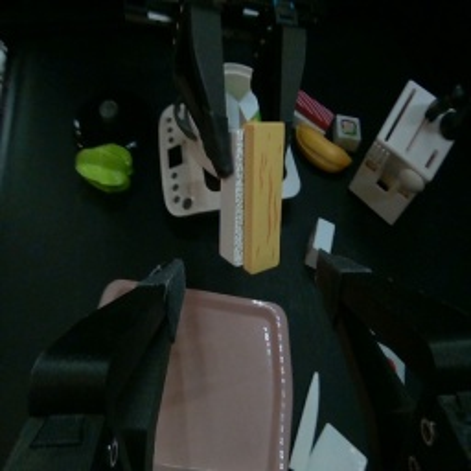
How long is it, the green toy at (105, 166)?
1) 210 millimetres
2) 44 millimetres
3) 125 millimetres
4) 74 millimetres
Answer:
4
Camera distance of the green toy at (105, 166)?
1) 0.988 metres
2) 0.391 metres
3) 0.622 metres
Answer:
2
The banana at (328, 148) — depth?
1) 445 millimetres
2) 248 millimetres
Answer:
1
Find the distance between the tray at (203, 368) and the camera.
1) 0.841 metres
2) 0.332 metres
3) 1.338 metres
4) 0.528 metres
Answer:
2
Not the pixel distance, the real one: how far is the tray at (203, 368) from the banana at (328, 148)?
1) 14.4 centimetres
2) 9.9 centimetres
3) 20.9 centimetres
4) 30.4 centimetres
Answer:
4
